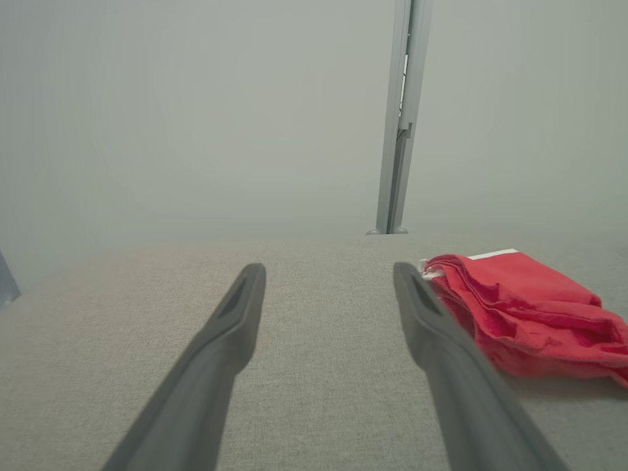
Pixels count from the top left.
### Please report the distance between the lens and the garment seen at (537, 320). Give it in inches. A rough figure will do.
8 inches

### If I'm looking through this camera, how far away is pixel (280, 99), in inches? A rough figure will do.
27 inches

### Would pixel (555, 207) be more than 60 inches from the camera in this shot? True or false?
false

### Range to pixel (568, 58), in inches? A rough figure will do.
26 inches

